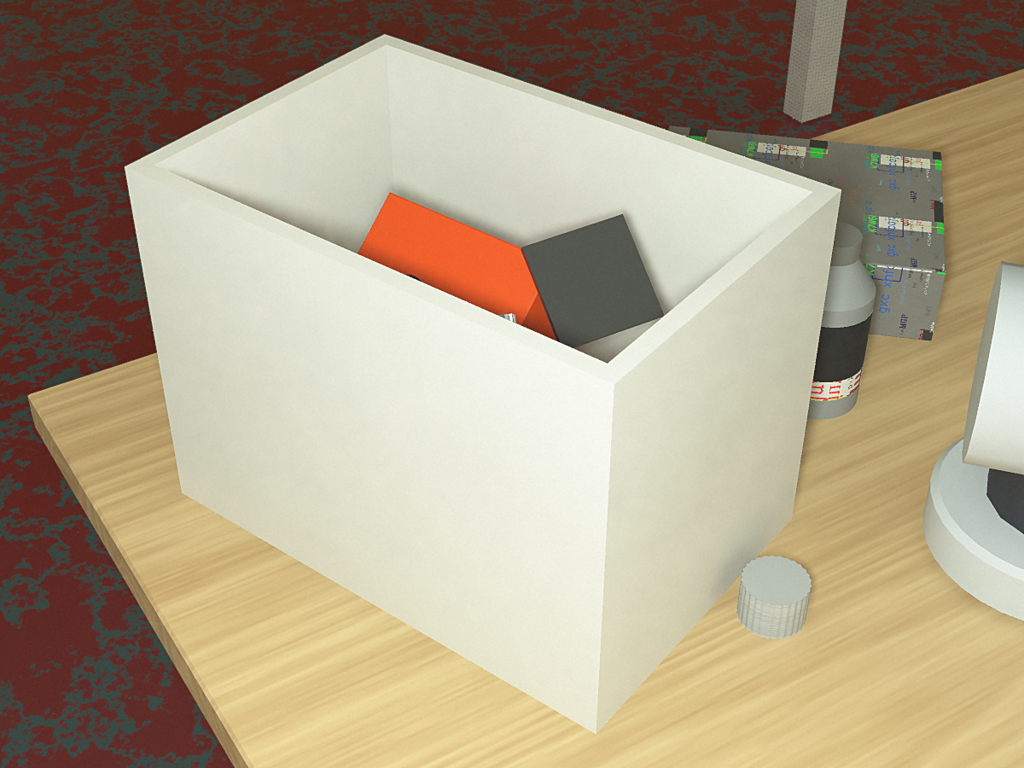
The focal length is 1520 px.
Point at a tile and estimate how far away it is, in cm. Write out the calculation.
Location: (592, 282)
Opposite edges: (571, 231), (613, 334)
Size in the image = √((613 − 571)² + (334 − 231)²) = 111 px
Actual size ≈ 5.7 cm
Depth = focal length × actual size ÷ size in the image = 1520 × 5.7 ÷ 111 = 78.1 cm
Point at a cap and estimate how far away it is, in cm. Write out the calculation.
Location: (773, 596)
Opposite edges: (768, 638), (779, 556)
Size in the image = √((779 − 768)² + (638 − 556)²) = 83 px
Actual size ≈ 4.5 cm
Depth = focal length × actual size ÷ size in the image = 1520 × 4.5 ÷ 83 = 82.4 cm
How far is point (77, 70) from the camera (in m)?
3.286
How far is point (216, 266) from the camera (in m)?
0.762
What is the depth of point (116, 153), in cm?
299.3
